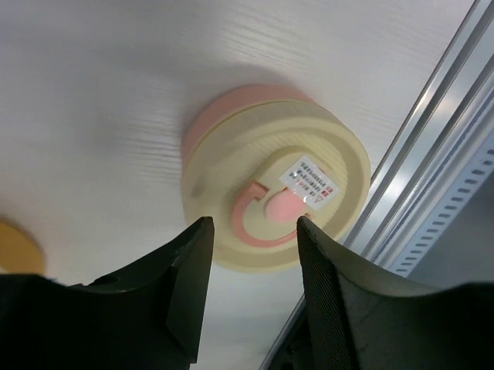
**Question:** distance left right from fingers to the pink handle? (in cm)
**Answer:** Right 0.1cm.

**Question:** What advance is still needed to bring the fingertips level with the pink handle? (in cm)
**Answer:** 2.3cm.

